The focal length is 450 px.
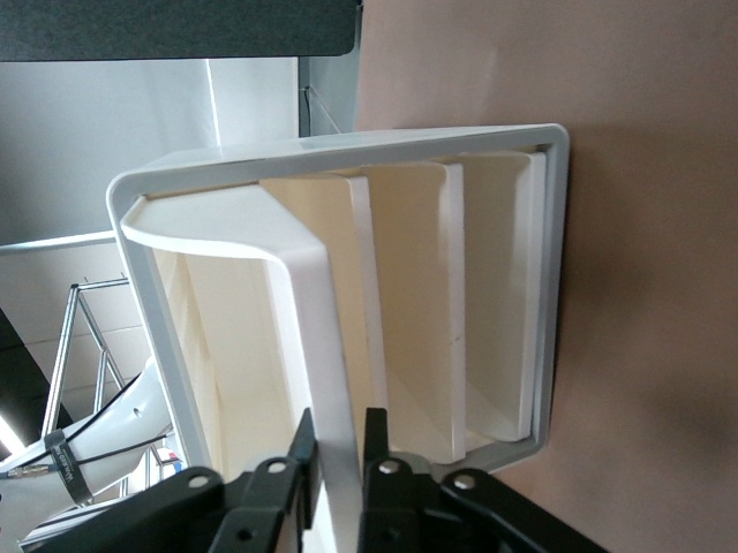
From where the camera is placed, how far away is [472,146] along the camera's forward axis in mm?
285

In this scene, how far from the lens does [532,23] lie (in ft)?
1.094

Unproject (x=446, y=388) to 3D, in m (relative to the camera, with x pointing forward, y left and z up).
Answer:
(0.357, -0.059, -0.086)

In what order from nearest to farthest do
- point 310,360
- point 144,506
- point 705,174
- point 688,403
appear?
point 144,506
point 310,360
point 705,174
point 688,403

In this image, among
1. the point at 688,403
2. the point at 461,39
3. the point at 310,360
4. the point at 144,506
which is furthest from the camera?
the point at 461,39

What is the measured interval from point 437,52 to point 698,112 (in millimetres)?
298

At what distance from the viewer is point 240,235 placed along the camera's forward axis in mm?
139

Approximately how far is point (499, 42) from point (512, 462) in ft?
1.189

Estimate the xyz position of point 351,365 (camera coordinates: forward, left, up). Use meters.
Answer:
(0.332, 0.016, -0.063)

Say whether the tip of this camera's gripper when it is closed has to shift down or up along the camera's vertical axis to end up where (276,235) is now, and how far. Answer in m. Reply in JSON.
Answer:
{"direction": "up", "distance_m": 0.076}

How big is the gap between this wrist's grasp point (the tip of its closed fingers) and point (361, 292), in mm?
146

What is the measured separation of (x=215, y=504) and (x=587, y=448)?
33.1 cm

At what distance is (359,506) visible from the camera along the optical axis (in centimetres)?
14.6

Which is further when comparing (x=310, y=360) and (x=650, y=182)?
(x=650, y=182)

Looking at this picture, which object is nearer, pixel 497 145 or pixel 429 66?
pixel 497 145

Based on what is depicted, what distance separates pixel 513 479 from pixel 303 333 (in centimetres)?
42.4

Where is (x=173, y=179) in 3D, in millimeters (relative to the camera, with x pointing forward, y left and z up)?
(235, 105, 54)

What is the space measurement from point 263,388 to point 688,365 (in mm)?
358

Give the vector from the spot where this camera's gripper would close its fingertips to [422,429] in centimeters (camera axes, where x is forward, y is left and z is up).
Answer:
(22.5, -5.4, -6.7)

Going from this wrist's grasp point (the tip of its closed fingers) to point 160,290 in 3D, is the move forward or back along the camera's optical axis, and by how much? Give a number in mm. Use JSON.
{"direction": "forward", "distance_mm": 82}

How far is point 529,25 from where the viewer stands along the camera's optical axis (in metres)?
0.337

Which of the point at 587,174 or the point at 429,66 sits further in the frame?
the point at 429,66

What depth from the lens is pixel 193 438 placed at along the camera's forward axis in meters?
0.272

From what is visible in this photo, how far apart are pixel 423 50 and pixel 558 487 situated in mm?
466

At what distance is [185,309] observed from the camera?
1.022ft

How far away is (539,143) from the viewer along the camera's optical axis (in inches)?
11.85

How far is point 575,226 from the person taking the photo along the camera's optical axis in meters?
0.327
